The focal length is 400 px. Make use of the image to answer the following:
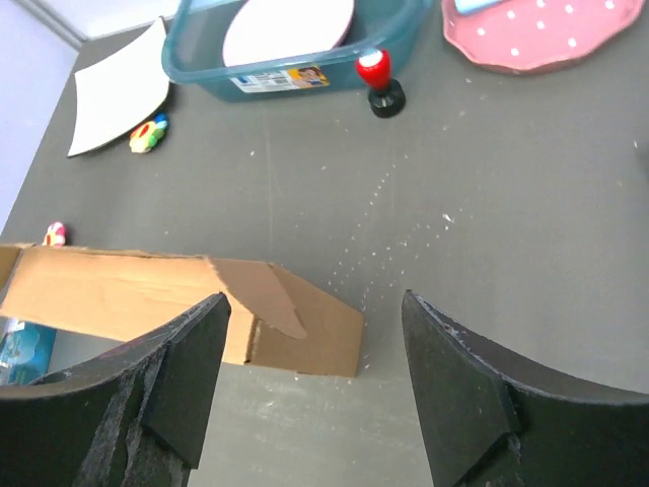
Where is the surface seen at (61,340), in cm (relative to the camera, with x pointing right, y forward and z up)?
(-37.3, 55.7, -13.2)

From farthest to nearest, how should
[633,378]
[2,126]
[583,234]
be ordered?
1. [2,126]
2. [583,234]
3. [633,378]

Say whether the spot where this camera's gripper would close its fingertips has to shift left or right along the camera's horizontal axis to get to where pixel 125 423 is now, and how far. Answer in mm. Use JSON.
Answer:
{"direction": "left", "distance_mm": 32}

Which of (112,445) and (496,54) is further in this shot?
(496,54)

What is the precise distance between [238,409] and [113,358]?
1.183 feet

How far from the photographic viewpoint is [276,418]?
1.294 feet

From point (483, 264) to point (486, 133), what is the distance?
0.140 m

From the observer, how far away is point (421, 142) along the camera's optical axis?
17.01 inches

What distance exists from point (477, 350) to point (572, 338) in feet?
0.932

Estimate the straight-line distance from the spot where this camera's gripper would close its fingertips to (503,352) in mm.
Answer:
73

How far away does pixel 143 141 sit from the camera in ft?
1.959

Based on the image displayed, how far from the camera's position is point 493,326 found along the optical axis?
34.5cm

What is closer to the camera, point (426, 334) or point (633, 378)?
point (426, 334)

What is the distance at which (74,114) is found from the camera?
2.439ft

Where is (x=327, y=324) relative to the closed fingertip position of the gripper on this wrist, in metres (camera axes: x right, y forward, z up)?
(0.006, 0.163, -0.040)

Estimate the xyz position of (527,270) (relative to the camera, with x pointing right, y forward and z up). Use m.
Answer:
(0.179, 0.348, -0.021)

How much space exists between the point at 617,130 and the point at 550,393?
15.55 inches

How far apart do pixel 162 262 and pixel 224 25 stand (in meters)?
0.489

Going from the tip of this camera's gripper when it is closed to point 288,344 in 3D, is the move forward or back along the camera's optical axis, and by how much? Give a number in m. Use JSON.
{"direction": "forward", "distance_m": 0.108}

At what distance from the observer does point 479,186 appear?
39.0 centimetres

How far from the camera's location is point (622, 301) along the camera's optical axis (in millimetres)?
313

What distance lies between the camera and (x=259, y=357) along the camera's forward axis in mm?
228

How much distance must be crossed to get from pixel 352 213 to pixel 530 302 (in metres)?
0.196

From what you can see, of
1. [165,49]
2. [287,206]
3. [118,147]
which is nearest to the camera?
[287,206]

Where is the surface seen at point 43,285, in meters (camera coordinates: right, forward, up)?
(-0.226, 0.316, -0.031)

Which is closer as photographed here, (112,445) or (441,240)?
(112,445)

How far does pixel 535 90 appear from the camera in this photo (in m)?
0.399
